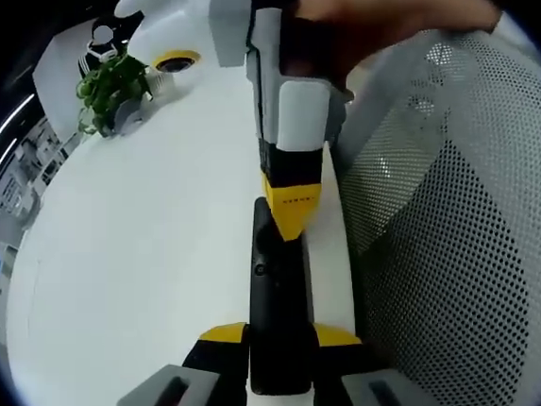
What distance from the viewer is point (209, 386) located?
4.4cm

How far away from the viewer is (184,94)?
506 mm

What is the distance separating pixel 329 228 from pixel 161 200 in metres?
0.190

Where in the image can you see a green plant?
(109, 86)

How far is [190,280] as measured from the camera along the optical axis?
15.0 cm

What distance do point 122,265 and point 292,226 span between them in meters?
0.190

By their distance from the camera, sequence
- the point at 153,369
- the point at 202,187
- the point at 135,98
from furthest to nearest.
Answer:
the point at 135,98, the point at 202,187, the point at 153,369

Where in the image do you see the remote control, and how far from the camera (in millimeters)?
[278, 303], 108 millimeters

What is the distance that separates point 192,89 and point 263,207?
0.589m

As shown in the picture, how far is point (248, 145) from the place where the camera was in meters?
0.256

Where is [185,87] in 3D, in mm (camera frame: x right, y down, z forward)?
(-305, -419, 581)

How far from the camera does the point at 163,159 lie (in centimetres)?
27.7

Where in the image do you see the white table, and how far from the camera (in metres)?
[139,265], 0.164 metres

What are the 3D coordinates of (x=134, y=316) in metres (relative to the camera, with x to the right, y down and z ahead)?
(-0.129, 0.100, 0.130)

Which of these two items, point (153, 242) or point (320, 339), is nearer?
point (320, 339)

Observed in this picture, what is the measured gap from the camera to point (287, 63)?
6.4cm

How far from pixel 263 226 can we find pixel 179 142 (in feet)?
0.817

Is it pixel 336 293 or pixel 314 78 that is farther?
pixel 336 293

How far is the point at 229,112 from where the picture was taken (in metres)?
0.340

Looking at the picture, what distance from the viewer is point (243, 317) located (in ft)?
0.415
